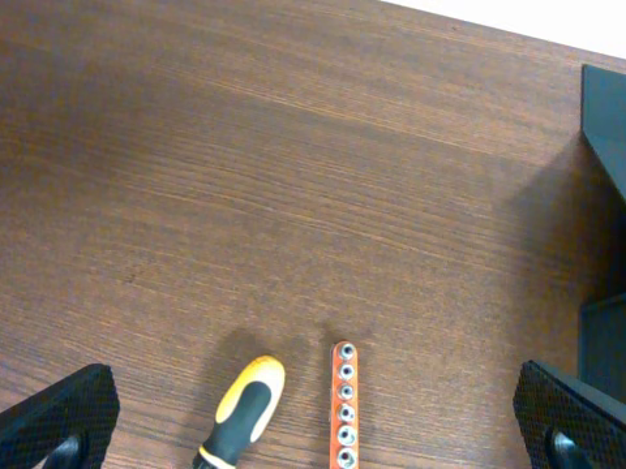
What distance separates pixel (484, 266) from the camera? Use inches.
about 12.6 inches
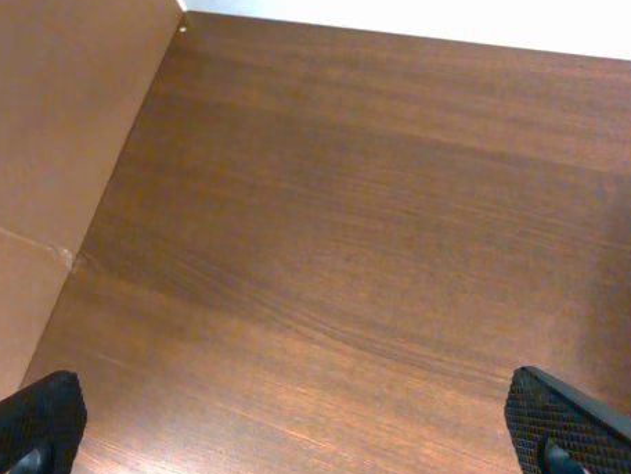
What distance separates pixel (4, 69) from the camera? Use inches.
about 17.2 inches
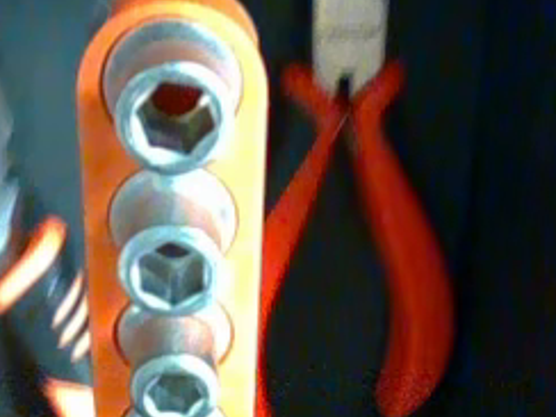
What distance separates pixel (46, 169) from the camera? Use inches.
about 5.2 inches
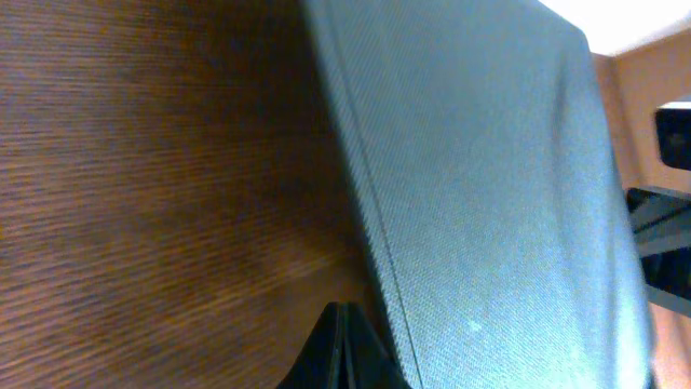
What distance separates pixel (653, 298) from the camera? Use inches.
about 8.2 inches
